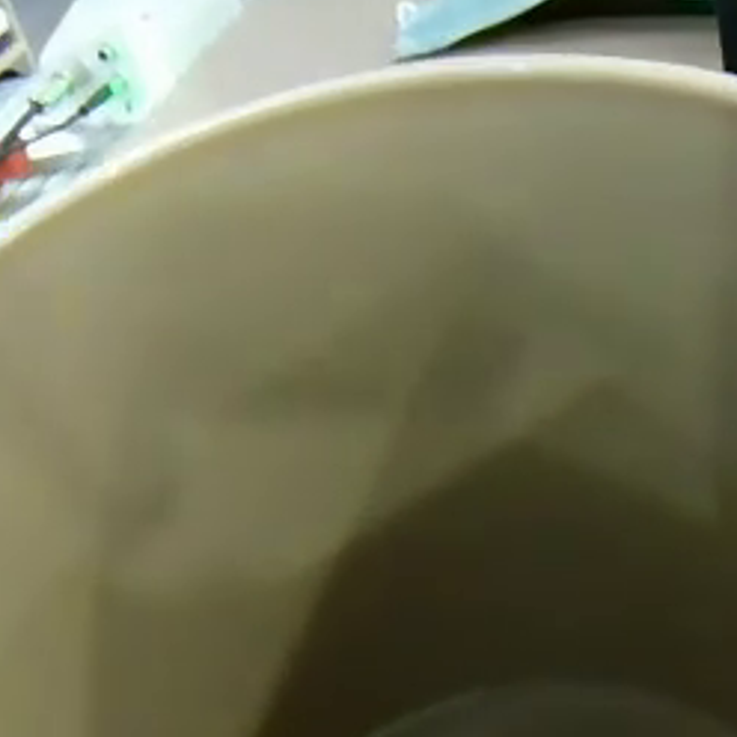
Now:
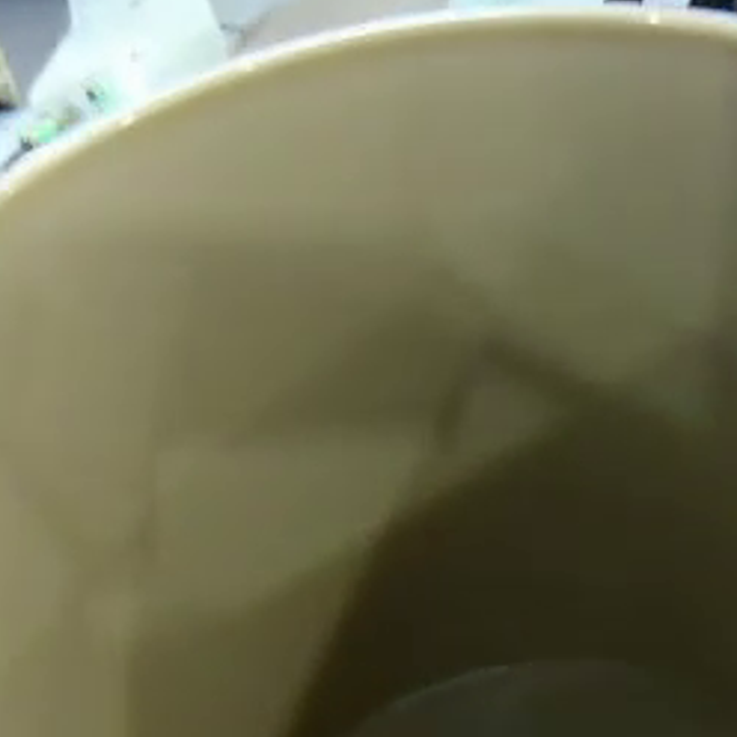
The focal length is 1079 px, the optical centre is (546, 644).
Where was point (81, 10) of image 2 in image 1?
out of view
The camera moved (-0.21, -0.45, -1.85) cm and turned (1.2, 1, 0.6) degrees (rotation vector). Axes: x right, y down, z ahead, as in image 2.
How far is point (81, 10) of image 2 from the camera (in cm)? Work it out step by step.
Match in image 1: out of view, so can't triangulate
Depth by eye ≈ 70.3 cm
